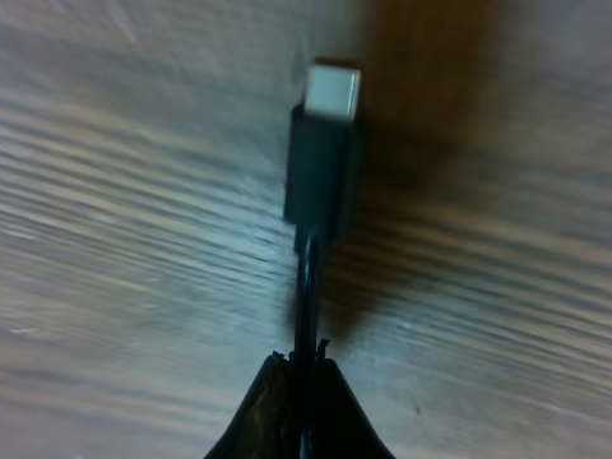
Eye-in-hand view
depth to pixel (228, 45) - 6 centimetres
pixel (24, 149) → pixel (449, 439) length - 12 centimetres
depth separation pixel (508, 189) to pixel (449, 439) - 4 centimetres
